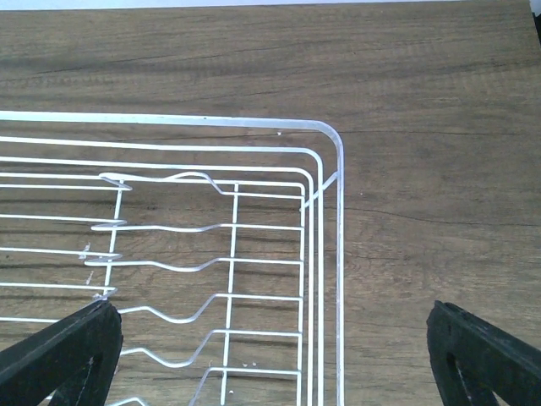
Which is the far one, the point at [402, 42] or the point at [283, 334]?
Answer: The point at [402, 42]
What distance separates the point at [318, 152] from the camera? In centimeters, please.
Answer: 34.2 centimetres
If you measured straight from the point at [536, 198] to the point at [318, 152] with a ruler, what would you get? In centimeters, please.
Answer: 22.4 centimetres
